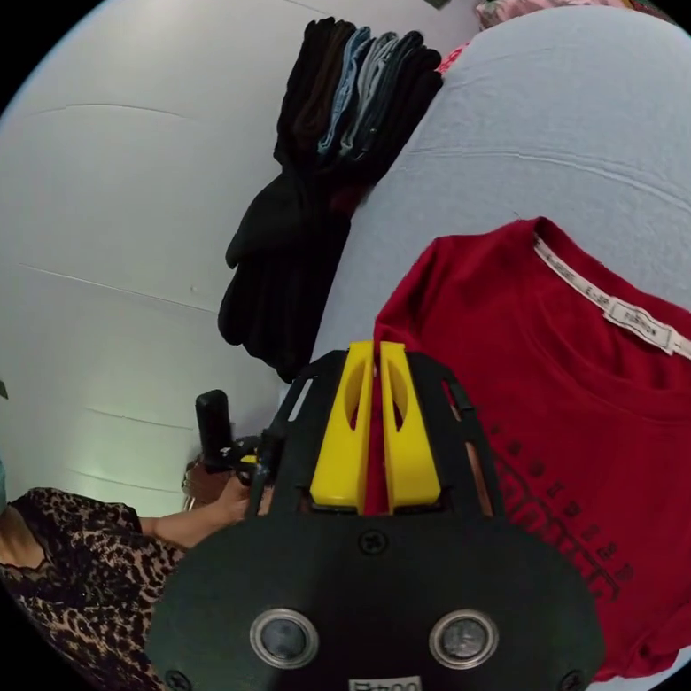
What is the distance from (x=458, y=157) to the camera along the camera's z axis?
0.313m

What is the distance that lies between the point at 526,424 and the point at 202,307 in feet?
3.320

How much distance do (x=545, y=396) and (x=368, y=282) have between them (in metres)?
0.357

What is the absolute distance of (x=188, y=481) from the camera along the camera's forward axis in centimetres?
107.0

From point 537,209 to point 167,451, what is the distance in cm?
153.7

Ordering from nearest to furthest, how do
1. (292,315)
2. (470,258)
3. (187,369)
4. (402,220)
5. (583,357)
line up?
1. (583,357)
2. (470,258)
3. (402,220)
4. (292,315)
5. (187,369)

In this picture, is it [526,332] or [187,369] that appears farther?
[187,369]

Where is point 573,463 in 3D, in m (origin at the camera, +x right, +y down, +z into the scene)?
(0.174, 0.091, 0.126)

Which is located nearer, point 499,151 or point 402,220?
point 499,151

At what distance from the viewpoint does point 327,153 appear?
47.4 cm

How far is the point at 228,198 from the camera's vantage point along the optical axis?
2.361ft

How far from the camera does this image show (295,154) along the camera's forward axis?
507 millimetres

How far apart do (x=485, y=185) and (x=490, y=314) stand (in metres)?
0.193

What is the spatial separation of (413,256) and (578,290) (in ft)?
0.811

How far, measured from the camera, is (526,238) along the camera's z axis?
0.186 meters

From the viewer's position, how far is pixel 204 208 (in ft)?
2.322

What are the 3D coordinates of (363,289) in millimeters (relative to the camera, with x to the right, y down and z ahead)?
(33, -107, 467)

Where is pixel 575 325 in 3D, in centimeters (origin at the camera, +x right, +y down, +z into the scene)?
(18.7, -1.9, 14.8)

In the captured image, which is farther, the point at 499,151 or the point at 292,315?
the point at 292,315

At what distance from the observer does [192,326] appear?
88.3 cm

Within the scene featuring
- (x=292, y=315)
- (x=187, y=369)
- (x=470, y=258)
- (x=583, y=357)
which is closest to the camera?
(x=583, y=357)

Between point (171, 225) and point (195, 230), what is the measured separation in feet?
0.296

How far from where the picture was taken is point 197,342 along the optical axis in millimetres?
916
